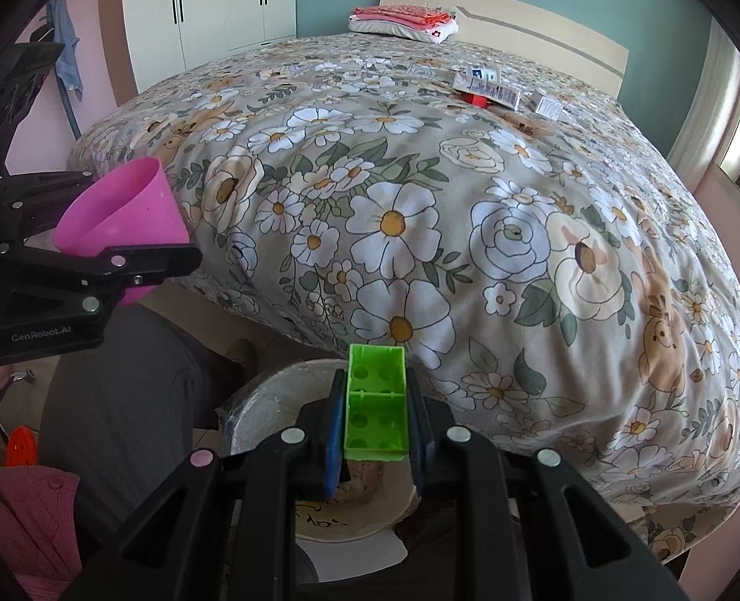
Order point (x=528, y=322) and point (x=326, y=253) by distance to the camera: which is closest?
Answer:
point (x=528, y=322)
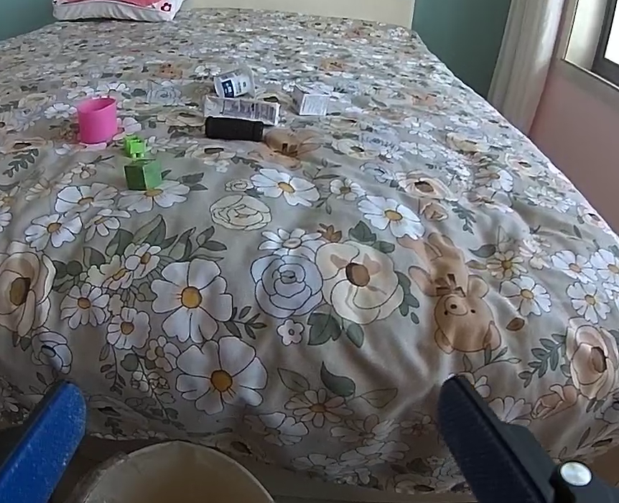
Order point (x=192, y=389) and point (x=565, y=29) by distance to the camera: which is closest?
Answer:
point (x=192, y=389)
